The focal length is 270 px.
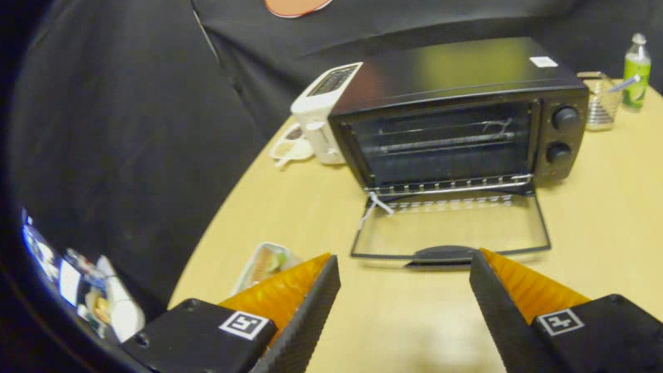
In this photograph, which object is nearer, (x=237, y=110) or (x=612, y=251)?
(x=612, y=251)

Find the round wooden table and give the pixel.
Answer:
[638,223]

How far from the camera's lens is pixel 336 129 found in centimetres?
35.4

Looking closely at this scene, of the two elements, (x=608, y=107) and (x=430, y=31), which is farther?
(x=430, y=31)

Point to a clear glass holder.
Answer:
(601,99)

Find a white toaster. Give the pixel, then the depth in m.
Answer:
[320, 112], 0.478 m

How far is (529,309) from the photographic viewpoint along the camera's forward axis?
2.83 inches

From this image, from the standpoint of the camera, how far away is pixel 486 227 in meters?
0.34

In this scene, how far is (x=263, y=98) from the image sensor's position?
997mm

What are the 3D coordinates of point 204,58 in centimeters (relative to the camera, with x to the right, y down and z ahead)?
(-55.5, -53.5, 85.8)

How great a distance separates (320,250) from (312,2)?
81.6 cm

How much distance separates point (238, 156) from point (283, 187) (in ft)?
1.91

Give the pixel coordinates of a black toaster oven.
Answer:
(460, 112)

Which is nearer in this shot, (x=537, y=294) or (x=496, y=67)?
(x=537, y=294)

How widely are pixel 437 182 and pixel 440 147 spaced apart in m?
0.09

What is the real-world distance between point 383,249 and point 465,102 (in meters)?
0.27

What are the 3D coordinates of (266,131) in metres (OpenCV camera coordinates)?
(-0.293, -0.262, 1.123)

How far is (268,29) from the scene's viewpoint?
2.543 ft

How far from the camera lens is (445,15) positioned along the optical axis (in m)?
0.56

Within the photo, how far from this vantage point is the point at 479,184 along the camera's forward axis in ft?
1.17

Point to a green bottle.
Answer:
(636, 70)

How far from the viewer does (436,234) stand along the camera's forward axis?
1.215ft
